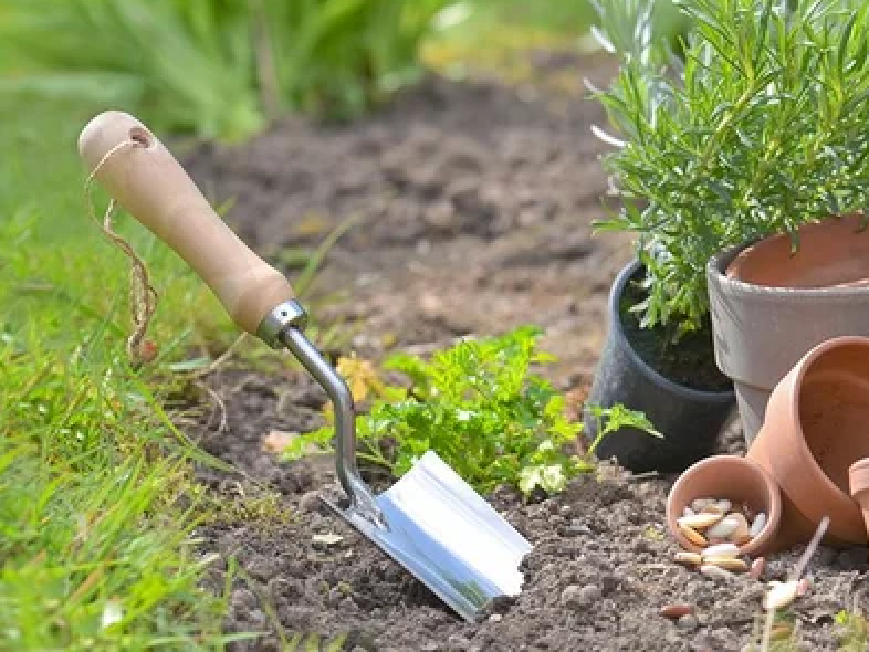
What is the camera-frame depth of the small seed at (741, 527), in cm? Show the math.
Edges: (737, 513), (738, 545)
True size parallel to the image plane ≈ 4.5 cm
Size in the image = √((738 − 737)² + (545 − 513)²) = 32 px
Focal length ≈ 1840 px
Distance from the camera = focal length × true size / size in the image = 1840 × 4.5 / 32 = 258.8 cm
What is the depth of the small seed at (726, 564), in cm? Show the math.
Edges: (697, 566), (749, 567)
True size parallel to the image plane ≈ 6.9 cm
Size in the image = √((749 − 697)² + (567 − 566)²) = 52 px
Distance from the camera = focal length × true size / size in the image = 1840 × 6.9 / 52 = 244.2 cm
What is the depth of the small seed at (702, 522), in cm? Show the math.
Edges: (677, 519), (722, 517)
True size parallel to the image plane ≈ 6.2 cm
Size in the image = √((722 − 677)² + (519 − 517)²) = 45 px
Distance from the camera = focal length × true size / size in the image = 1840 × 6.2 / 45 = 253.5 cm
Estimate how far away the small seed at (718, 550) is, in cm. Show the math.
Edges: (700, 552), (740, 548)
True size parallel to the image plane ≈ 5.3 cm
Size in the image = √((740 − 700)² + (552 − 548)²) = 40 px
Distance from the camera = focal length × true size / size in the image = 1840 × 5.3 / 40 = 243.8 cm
